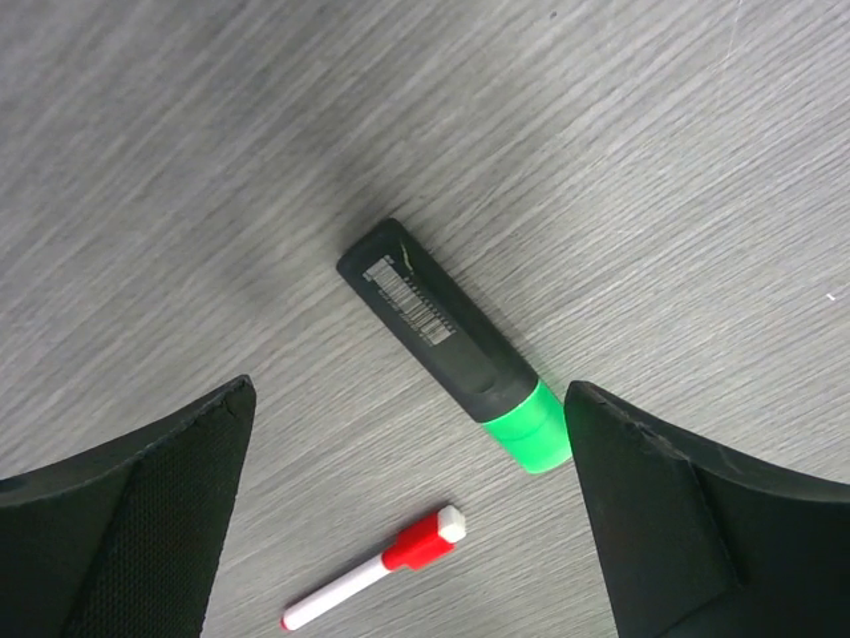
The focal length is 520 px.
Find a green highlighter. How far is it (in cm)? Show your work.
Location: (388, 266)
Endpoints: (434, 375), (492, 323)
Span in pixels = √((492 − 434)² + (375 − 323)²) = 78 px
Physical span ≈ 2.5 cm
Depth = focal length × physical span ÷ span in pixels = 520 × 2.5 ÷ 78 = 16.7 cm
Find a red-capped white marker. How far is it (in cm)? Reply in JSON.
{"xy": [432, 537], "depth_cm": 21.3}
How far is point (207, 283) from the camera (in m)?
0.17
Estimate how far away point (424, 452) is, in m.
0.20
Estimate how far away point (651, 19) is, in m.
0.13
